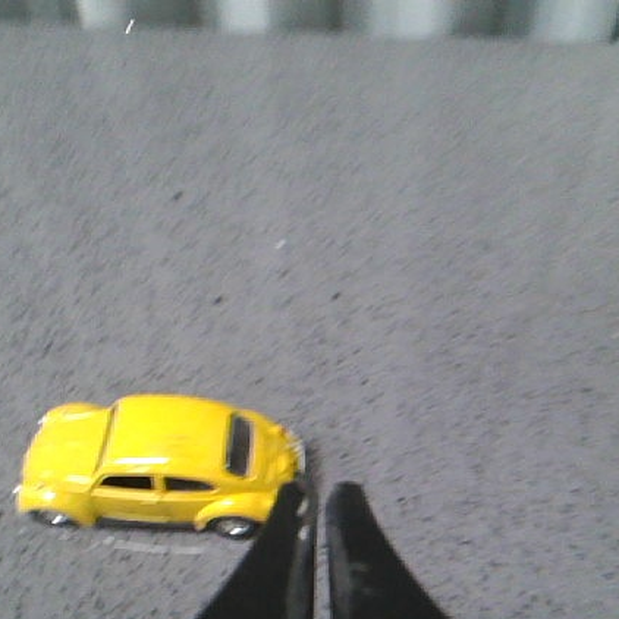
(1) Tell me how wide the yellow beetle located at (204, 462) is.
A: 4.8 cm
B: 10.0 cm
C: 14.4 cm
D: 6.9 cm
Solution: A
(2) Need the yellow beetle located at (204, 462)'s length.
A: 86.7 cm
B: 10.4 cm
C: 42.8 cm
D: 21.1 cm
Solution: B
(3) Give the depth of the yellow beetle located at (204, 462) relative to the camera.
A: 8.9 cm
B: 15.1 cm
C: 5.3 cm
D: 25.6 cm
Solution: D
